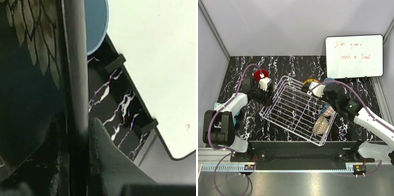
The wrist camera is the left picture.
Q: What's the camera's distance to the cup at <97, 25>, in inches? Roughly is fine.
A: 13in.
Q: What distance separates pixel <81, 135> from the camera, in inches? Roughly is fine.
A: 4in.
Q: Going by depth from the camera, is pixel <52, 134> the nearer one relative to pixel <31, 188>?
A: No.
Q: Figure out whether pixel <159, 13> or pixel <191, 158> is nearer the camera.
A: Pixel <159, 13>.
Q: Compare pixel <93, 20> with pixel <181, 172>: which one is closer to the camera?
A: Pixel <93, 20>.
Q: Between pixel <81, 135> and the cup at <97, 25>, how far is it, in inches? Roughly is fine.
A: 9in.
